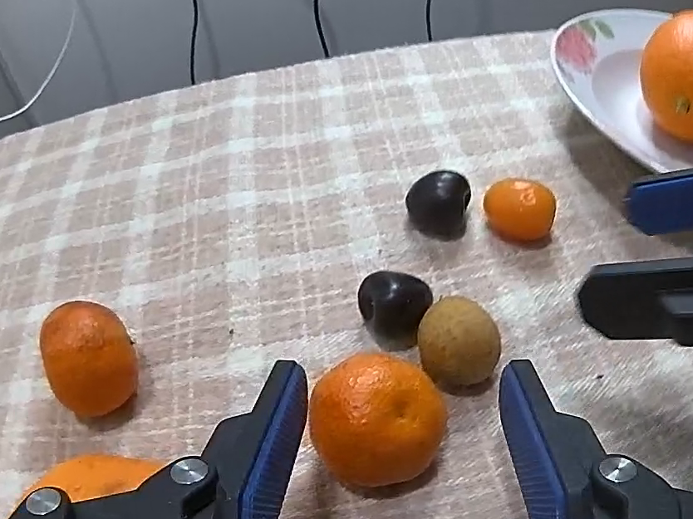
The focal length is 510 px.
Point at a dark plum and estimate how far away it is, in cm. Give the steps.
Pixel: (393, 302)
Edge pixels: (375, 340), (405, 273)
Span in pixels = sqrt((405 - 375)^2 + (340 - 273)^2) = 73 px
Physical span ≈ 2.4 cm
Depth = focal length * physical span / span in pixels = 510 * 2.4 / 73 = 16.8 cm
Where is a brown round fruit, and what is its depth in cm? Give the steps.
Pixel: (459, 351)
Edge pixels: (449, 295), (469, 389)
Span in pixels = sqrt((469 - 449)^2 + (389 - 295)^2) = 96 px
Physical span ≈ 2.9 cm
Depth = focal length * physical span / span in pixels = 510 * 2.9 / 96 = 15.4 cm
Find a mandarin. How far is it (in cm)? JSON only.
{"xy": [377, 418], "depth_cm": 12.0}
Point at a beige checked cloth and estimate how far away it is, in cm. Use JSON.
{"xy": [182, 187], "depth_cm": 22.0}
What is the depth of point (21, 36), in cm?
35.8
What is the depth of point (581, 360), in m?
0.16
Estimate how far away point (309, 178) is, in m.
0.22
